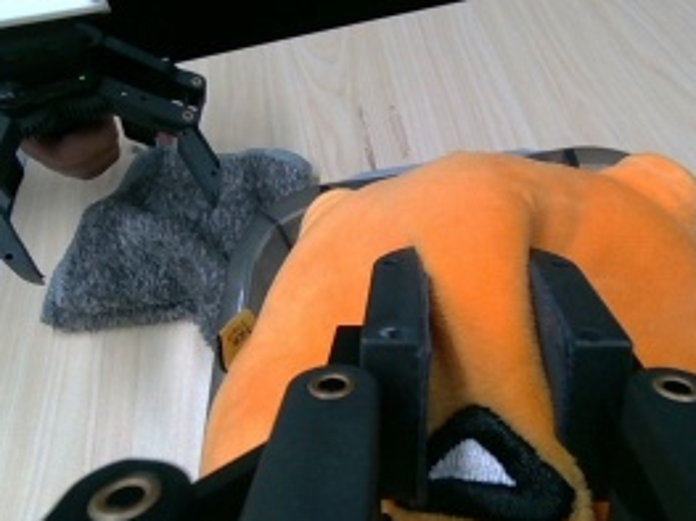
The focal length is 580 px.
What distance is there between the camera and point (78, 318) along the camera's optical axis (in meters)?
0.360

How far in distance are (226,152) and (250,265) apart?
9.59 inches

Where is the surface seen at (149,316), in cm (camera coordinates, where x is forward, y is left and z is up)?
(35.5, 11.5, -3.3)

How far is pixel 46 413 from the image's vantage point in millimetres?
341

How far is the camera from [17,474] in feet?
1.061

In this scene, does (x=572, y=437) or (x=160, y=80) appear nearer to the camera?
(x=572, y=437)

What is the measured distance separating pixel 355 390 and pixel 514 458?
26mm

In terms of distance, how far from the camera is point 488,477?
76mm

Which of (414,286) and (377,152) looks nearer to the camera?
(414,286)

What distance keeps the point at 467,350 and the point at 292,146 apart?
14.13 inches

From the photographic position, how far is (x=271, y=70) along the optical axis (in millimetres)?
484

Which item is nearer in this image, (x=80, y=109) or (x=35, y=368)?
(x=80, y=109)

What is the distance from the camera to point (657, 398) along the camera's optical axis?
6.3cm

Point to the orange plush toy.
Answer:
(488,218)

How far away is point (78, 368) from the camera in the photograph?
354 millimetres

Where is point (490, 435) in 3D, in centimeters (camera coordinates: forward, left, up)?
(7.9, -2.0, -2.4)

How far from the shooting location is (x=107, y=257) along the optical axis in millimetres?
346

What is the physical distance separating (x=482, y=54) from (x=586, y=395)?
1.396 ft
